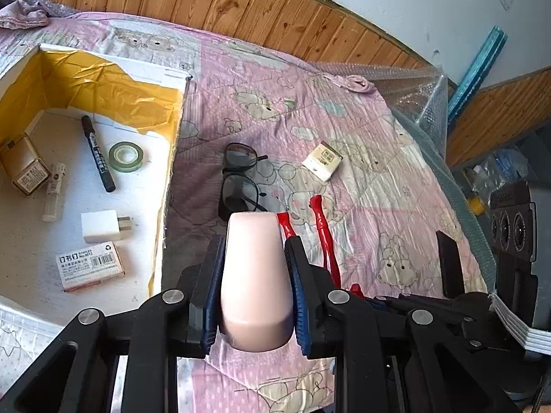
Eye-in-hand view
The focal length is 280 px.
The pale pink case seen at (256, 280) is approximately 2 cm in width.
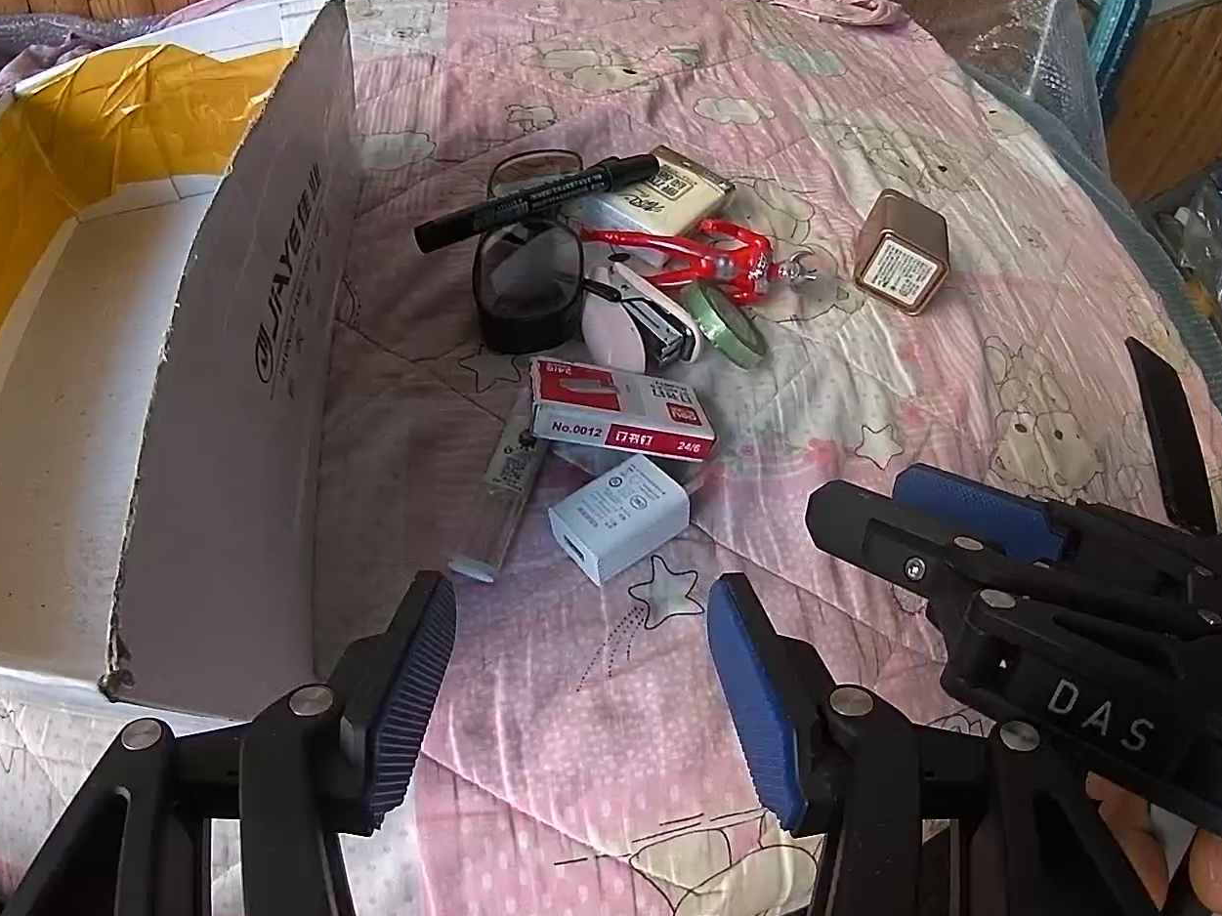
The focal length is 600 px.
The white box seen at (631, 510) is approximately 5 cm in width.
